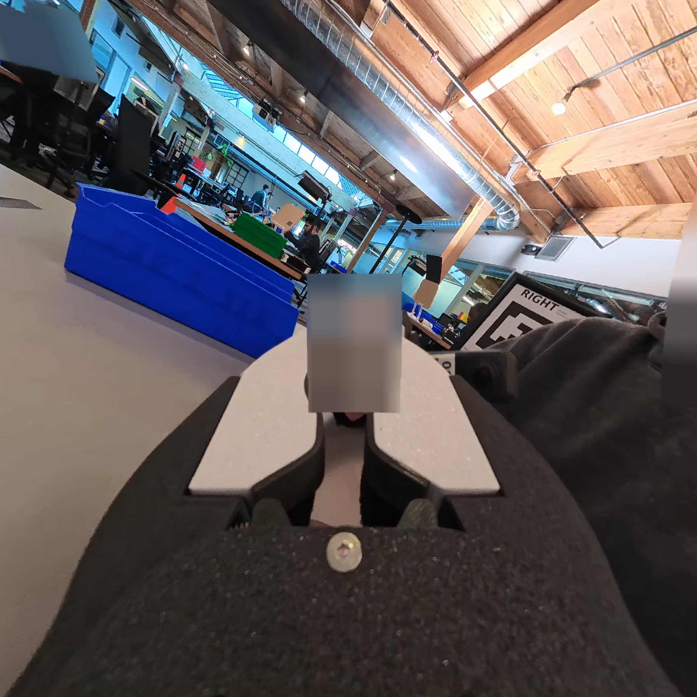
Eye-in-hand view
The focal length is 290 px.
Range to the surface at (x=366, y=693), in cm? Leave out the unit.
3.6
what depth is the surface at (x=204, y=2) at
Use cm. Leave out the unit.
442.0
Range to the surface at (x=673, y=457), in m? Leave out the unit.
0.265
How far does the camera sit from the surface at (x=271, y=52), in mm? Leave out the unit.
3360
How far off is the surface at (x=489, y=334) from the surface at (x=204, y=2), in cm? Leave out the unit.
680.1
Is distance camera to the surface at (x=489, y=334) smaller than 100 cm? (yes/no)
Yes.
